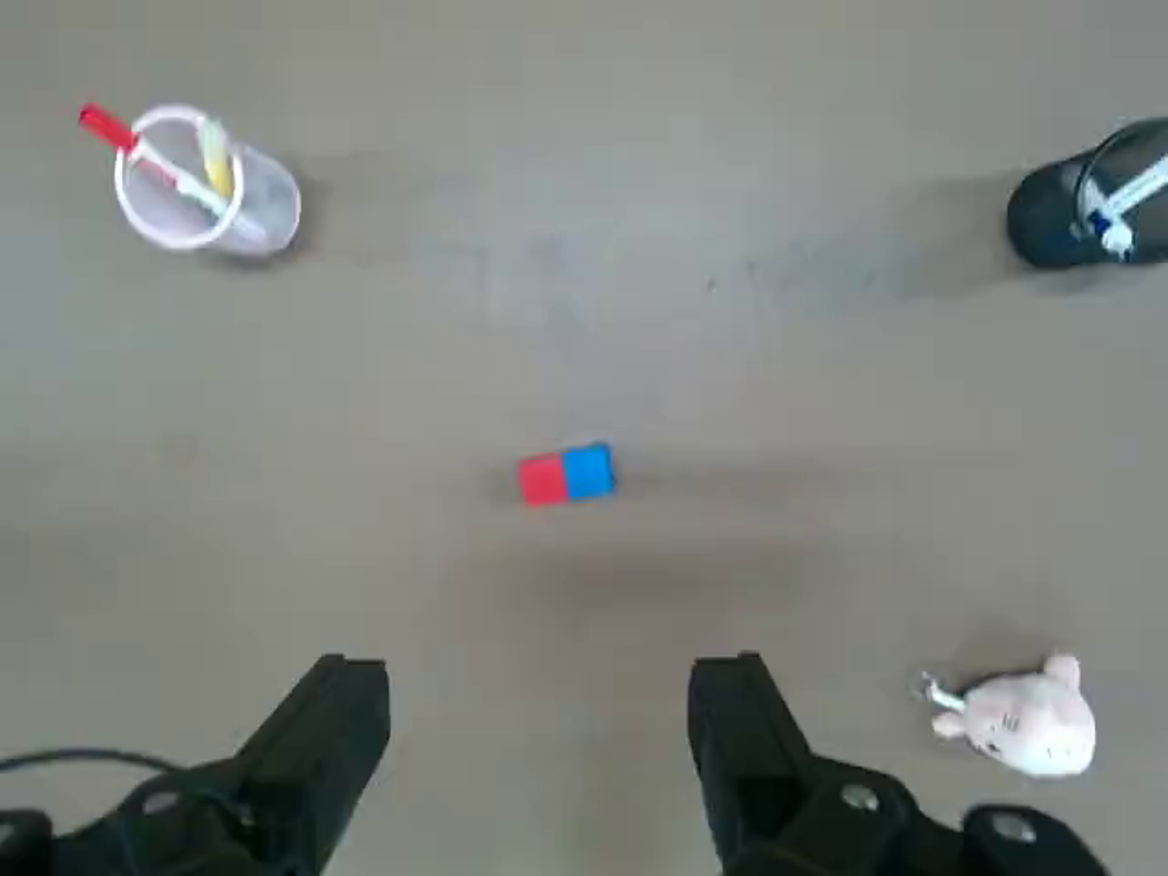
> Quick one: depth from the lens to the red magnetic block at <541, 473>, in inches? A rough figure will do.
22 inches
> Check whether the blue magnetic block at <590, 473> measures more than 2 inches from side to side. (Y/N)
N
